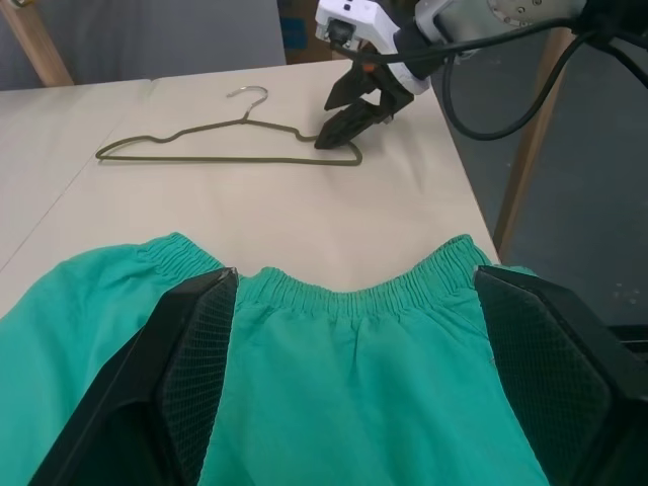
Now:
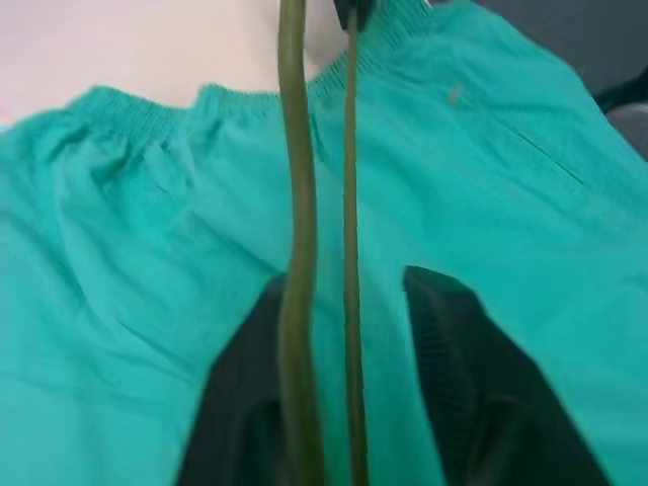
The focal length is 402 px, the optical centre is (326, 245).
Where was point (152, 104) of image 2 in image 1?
[217, 265]
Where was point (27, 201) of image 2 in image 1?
[74, 322]
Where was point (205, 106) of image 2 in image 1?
[261, 288]
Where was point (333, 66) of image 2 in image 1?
[390, 289]
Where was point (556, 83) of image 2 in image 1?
hidden
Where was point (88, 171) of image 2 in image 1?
[137, 313]
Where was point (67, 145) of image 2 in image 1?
[131, 278]
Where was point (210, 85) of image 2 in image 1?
[273, 269]
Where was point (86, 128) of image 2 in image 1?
[153, 267]
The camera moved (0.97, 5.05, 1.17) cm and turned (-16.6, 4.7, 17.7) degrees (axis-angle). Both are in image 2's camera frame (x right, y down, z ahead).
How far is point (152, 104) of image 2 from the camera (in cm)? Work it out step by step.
Same point in image 1: (217, 265)
Lens distortion: small
Corrected for the turn = (217, 265) rotated by (16.6, -4.7, -17.7) degrees = (172, 187)
Shift in y = 187 - 104 = 83 px
Pixels from centre = 187 - 245 = -58 px
Depth = (focal length × move down - pixels from centre × move ahead) / shift = (402 × 5.05 - (-58) × 1.17) / 83 = (2030.1 - (-67.86)) / 83 = 2097.96 / 83 = 25.3 cm
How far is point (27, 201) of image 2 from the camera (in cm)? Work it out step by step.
Same point in image 1: (74, 322)
Lens distortion: small
Corrected for the turn = (74, 322) rotated by (16.6, -4.7, -17.7) degrees = (56, 286)
Shift in y = 286 - 201 = 85 px
Pixels from centre = 286 - 245 = 41 px
Depth = (focal length × move down - pixels from centre × move ahead) / shift = (402 × 5.05 - 41 × 1.17) / 85 = (2030.1 - 47.97) / 85 = 1982.13 / 85 = 23.3 cm
